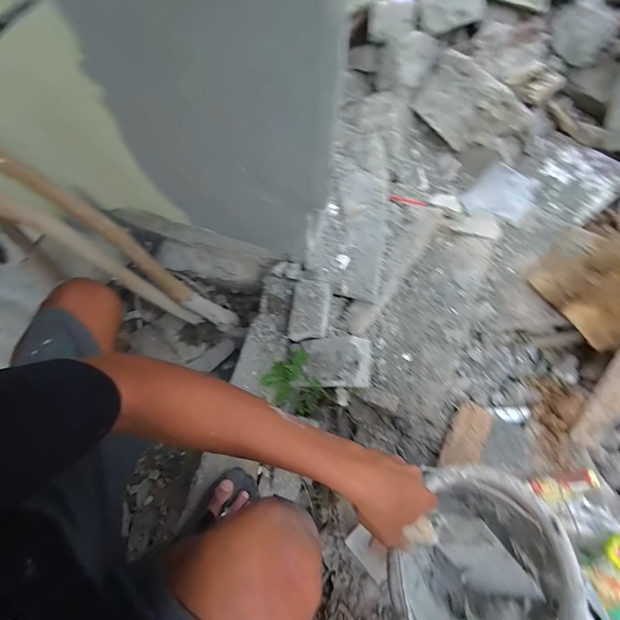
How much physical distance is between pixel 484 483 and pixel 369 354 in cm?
29.2

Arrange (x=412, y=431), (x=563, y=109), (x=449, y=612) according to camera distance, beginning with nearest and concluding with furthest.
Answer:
(x=449, y=612) → (x=412, y=431) → (x=563, y=109)

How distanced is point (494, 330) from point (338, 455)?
0.51 meters

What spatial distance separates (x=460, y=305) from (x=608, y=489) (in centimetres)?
40.1

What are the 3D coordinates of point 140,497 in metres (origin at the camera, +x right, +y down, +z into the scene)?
(-0.415, 0.458, 0.817)

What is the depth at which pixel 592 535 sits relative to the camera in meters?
0.56

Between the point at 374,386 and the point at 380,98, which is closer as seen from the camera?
the point at 374,386

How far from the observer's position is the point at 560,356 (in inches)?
27.28

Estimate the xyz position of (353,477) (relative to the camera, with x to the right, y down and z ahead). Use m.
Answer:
(0.042, 0.162, 0.324)

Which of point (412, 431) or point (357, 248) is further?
point (357, 248)

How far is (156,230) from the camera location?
79.8 centimetres

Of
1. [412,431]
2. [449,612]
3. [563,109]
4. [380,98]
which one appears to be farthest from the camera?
[380,98]

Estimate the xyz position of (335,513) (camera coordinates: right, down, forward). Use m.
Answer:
(0.049, 0.387, 0.634)

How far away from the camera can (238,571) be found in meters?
0.23

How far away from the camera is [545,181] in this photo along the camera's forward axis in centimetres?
72.4

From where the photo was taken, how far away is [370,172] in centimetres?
78.7

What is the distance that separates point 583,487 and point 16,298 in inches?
44.95

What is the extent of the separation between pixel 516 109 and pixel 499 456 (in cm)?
69.9

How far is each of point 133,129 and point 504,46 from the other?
2.627 feet

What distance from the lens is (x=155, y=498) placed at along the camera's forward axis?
0.82 m

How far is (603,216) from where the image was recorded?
0.69 metres

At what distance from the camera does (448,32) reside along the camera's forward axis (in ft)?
2.58

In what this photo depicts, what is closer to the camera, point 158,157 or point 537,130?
point 158,157
